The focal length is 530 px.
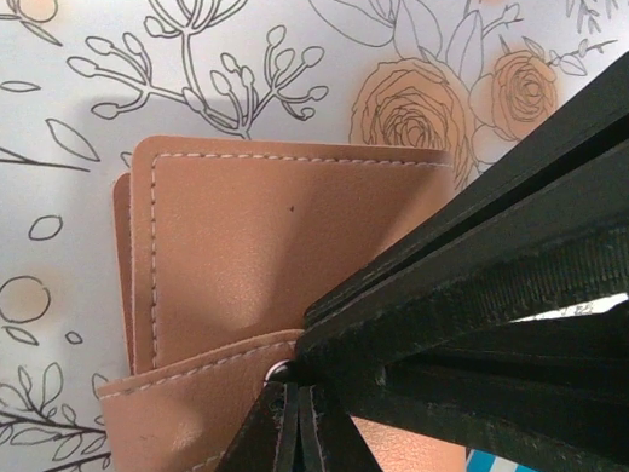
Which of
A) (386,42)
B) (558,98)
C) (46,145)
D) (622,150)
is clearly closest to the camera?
(622,150)

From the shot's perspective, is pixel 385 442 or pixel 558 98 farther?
pixel 558 98

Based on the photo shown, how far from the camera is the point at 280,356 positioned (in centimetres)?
9.6

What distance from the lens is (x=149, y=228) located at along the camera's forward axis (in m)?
0.088

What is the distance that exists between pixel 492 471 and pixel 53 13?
6.12 inches

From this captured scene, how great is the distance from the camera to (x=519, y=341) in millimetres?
100

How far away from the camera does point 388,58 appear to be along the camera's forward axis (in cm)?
12.9

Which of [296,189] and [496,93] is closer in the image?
[296,189]

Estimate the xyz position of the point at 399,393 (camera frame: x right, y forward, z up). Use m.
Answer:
(0.014, 0.091, -0.027)

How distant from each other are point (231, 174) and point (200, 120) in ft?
0.072

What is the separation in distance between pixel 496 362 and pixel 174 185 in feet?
0.216

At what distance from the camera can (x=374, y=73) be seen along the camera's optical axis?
128mm

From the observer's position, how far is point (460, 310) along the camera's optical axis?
7.6cm

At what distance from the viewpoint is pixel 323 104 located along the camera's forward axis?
0.398 ft

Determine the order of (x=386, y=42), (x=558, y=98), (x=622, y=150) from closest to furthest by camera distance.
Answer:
1. (x=622, y=150)
2. (x=386, y=42)
3. (x=558, y=98)

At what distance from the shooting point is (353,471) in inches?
2.48

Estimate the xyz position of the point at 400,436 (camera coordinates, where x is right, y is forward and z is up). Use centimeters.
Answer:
(1.8, 11.1, -4.2)

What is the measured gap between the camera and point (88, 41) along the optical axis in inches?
3.84

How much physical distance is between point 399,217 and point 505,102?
61 mm

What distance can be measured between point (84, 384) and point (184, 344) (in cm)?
2.6

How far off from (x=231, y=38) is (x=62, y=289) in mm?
62

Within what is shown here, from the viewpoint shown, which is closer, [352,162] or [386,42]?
[352,162]

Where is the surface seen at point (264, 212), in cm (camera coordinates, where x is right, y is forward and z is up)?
(-0.9, 9.7, 0.4)
